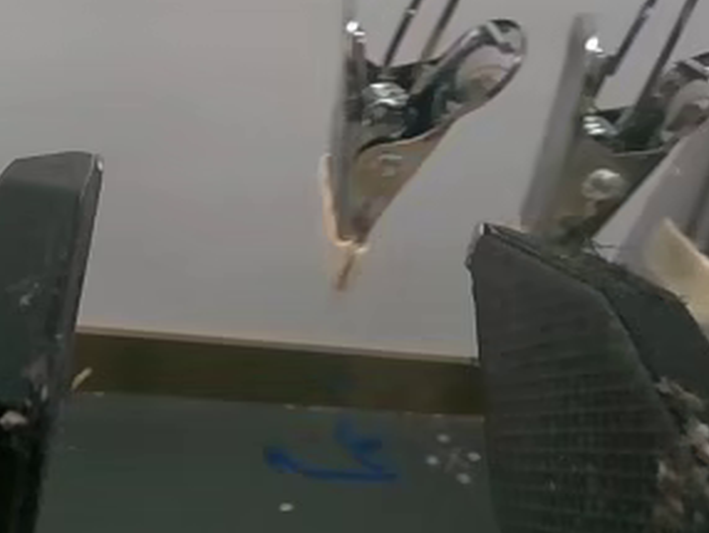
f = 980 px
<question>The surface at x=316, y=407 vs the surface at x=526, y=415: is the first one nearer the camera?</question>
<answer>nope</answer>
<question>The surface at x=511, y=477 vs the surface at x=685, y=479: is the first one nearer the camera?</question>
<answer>nope</answer>
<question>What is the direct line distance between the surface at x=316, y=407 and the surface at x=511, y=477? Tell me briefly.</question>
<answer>As the crow flies, the surface at x=316, y=407 to the surface at x=511, y=477 is 0.832 meters.</answer>
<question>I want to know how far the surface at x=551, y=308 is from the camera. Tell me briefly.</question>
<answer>From where the picture was taken, the surface at x=551, y=308 is about 0.091 meters away.</answer>
